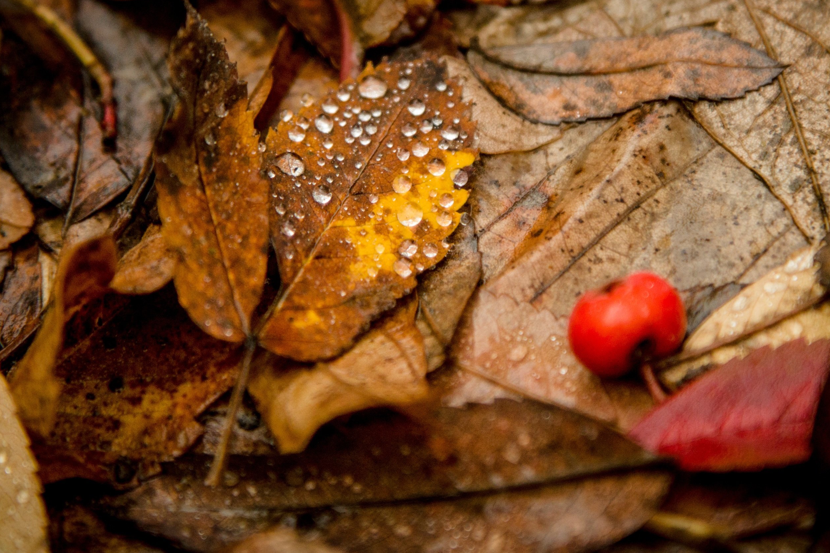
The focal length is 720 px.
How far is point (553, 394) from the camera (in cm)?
6.3
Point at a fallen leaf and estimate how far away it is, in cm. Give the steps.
Location: (211, 188)
Edges: (188, 5), (225, 339)
Apparent size = sqrt((225 - 188)^2 + (339 - 5)^2) = 336 px
Actual size ≈ 3.0 cm
Distance = focal length * actual size / apparent size = 720 * 3.0 / 336 = 6.4 cm
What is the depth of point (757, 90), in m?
0.073
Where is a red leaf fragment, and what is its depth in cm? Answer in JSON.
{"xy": [743, 412], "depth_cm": 5.8}
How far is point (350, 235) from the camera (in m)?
0.067
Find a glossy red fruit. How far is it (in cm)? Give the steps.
Location: (626, 324)
Edges: (572, 348), (681, 300)
Apparent size = sqrt((681 - 572)^2 + (348 - 300)^2) = 119 px
Actual size ≈ 1.0 cm
Distance = focal length * actual size / apparent size = 720 * 1.0 / 119 = 6.1 cm
